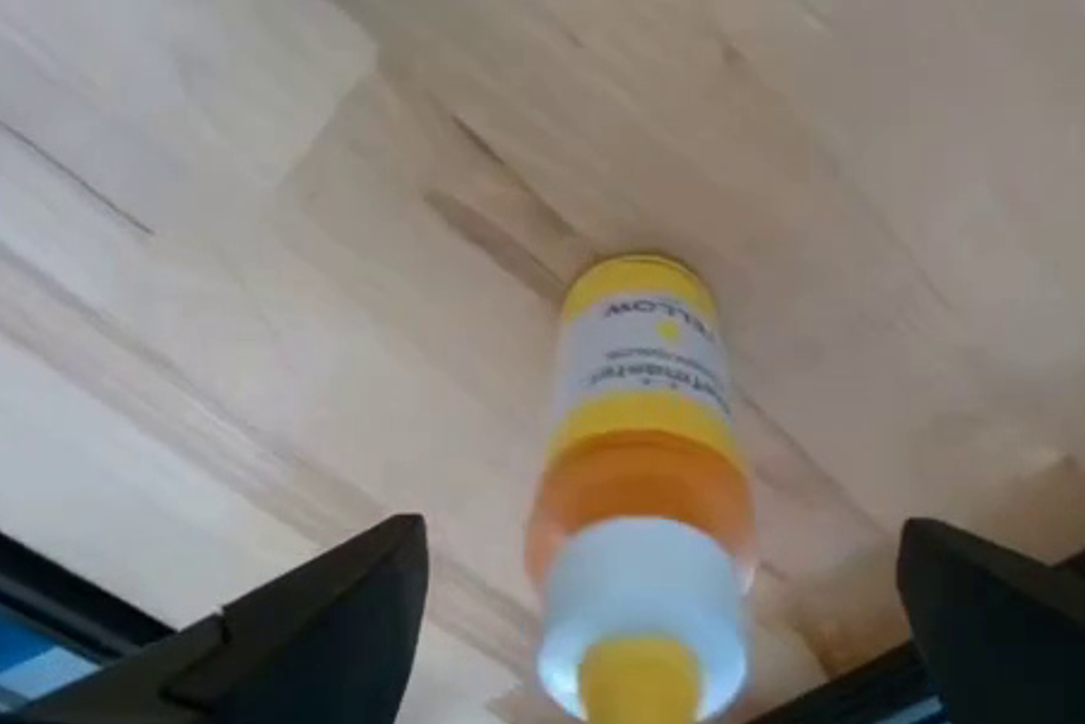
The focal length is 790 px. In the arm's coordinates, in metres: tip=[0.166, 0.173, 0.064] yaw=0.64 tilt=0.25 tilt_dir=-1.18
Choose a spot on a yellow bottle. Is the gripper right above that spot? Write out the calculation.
Yellow bottle: pixel (638, 511)
Going straight down, the gripper lands at: (673, 553)
Error right in the image ≈ -0.005 m
Error up in the image ≈ 0.009 m
Image right, in the arm's axes = (cos(yaw), sin(yaw)) = (cos(0.64), sin(0.64)) = (0.802, 0.597)
Image up, in the arm's axes = (-sin(yaw), cos(yaw)) = (-0.597, 0.802)
Move = error right * image right + error up * image up = -0.005 * (0.802, 0.597) + 0.009 * (-0.597, 0.802) = (-0.009, 0.004) m
Target = tip + move = (0.166, 0.173) + (-0.009, 0.004) = (0.157, 0.177) m
Distance to move = sqrt((-0.009)^2 + 0.004^2) = 0.010 m
Lined up (within 0.02 m)? 0.010 < 0.02, so yes
